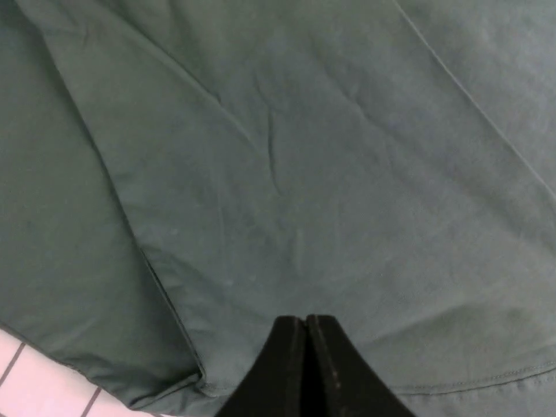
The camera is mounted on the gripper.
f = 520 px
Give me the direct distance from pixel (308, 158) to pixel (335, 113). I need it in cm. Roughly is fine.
3 cm
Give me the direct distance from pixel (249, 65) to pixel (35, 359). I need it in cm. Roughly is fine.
20 cm
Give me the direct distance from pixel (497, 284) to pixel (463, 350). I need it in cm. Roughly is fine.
4 cm
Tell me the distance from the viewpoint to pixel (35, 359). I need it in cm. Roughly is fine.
29 cm
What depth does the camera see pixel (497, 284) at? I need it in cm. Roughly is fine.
28 cm
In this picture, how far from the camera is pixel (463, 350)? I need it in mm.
279 mm
